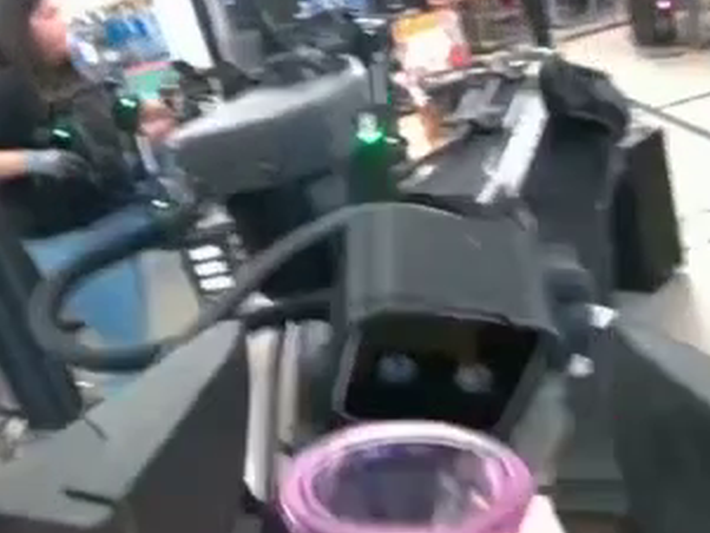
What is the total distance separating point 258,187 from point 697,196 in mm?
3548

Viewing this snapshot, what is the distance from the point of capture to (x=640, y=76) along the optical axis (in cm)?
538.4

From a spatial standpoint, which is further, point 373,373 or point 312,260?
point 312,260

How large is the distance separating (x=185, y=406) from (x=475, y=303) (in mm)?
106

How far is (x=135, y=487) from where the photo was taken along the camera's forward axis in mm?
64

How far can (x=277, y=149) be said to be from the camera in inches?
8.91

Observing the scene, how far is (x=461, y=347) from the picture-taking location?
17.9 cm

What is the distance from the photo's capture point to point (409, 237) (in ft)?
0.604

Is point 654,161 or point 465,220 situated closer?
point 465,220

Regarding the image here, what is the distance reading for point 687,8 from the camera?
18.252 feet

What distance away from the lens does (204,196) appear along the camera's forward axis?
240 millimetres

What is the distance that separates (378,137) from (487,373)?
0.089 m

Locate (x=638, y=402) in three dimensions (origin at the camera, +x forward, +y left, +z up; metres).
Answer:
(0.088, -0.032, -0.015)

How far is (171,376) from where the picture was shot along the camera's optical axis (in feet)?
0.282

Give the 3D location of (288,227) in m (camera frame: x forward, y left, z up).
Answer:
(0.235, 0.020, 0.012)

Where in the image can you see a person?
(55, 123)

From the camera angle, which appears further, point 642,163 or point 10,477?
point 642,163

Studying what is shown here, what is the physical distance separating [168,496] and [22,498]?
13 mm
